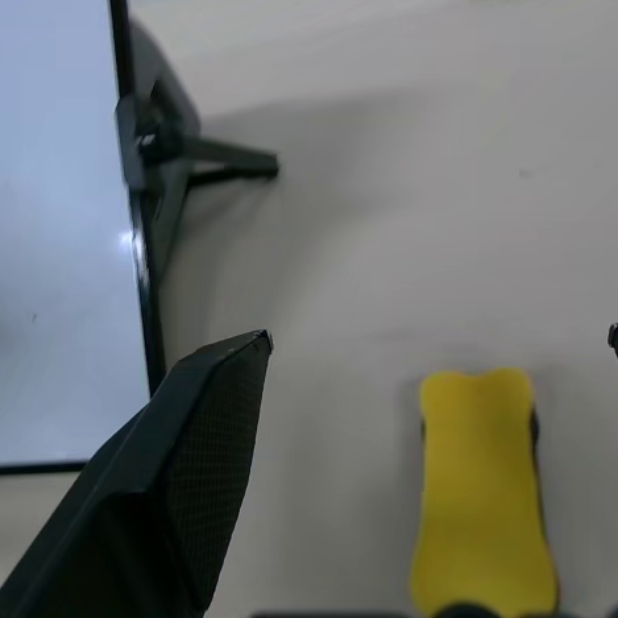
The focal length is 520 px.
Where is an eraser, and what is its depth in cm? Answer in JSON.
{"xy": [484, 501], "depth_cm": 14.9}
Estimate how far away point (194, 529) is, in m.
0.07
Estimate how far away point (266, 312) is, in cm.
22.5
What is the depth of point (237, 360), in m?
0.09
